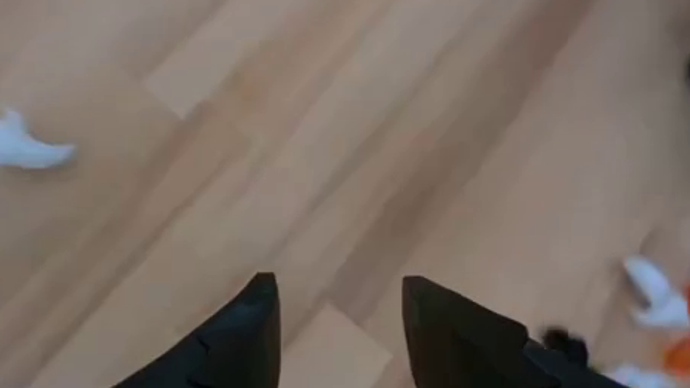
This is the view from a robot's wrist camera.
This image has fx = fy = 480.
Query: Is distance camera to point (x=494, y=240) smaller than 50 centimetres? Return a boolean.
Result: true
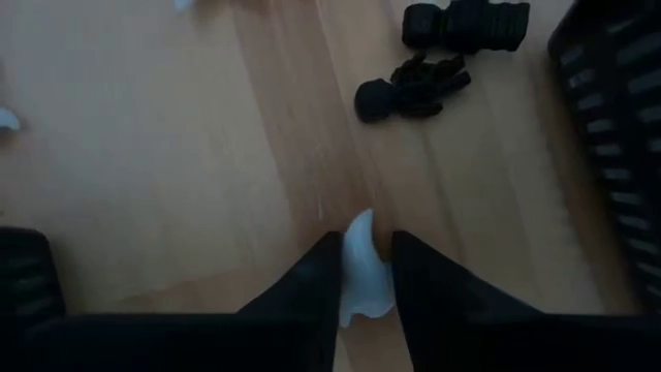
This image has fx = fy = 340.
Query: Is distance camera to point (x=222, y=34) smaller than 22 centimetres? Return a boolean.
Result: true
